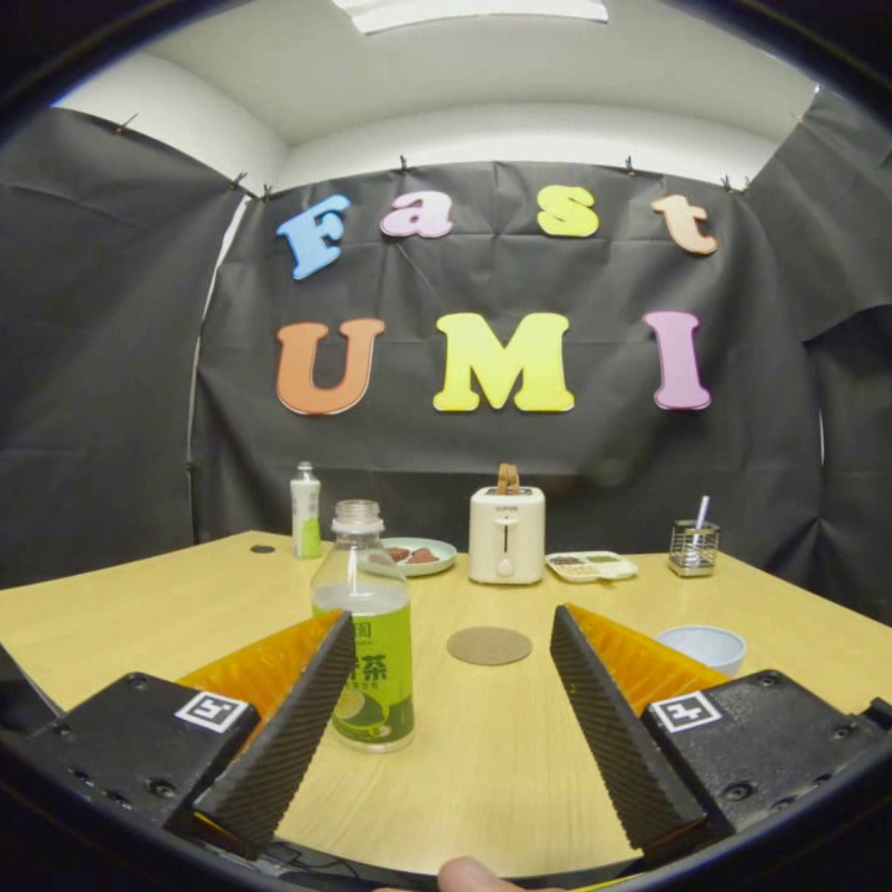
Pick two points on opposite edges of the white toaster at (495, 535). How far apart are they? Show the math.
True span ≈ 12.3 cm
Endpoints: (468, 535), (544, 535)
Apparent span = 544 − 468 = 76 px
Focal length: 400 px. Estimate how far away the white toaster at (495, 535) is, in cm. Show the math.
Distance = focal length × true span / apparent span = 400 × 12.3 / 76 = 64.7 cm
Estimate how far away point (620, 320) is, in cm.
92.4
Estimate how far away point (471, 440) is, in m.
0.951
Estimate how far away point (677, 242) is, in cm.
88.8
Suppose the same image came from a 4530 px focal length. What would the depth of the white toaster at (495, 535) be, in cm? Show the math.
Distance = focal length × true span / apparent span = 4530 × 12.3 / 76 = 733.1 cm
